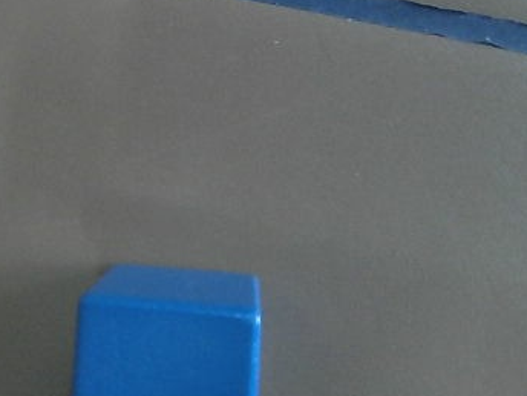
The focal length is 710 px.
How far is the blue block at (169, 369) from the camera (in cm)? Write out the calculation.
Real span ≈ 5.0 cm
Endpoints: (75, 365), (258, 374)
Span in the image = √((258 − 75)² + (374 − 365)²) = 183 px
Distance = focal length × real span / span in the image = 710 × 5.0 / 183 = 19.4 cm
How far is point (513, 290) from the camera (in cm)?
23.1
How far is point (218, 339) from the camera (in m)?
0.192
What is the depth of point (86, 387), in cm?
19.5
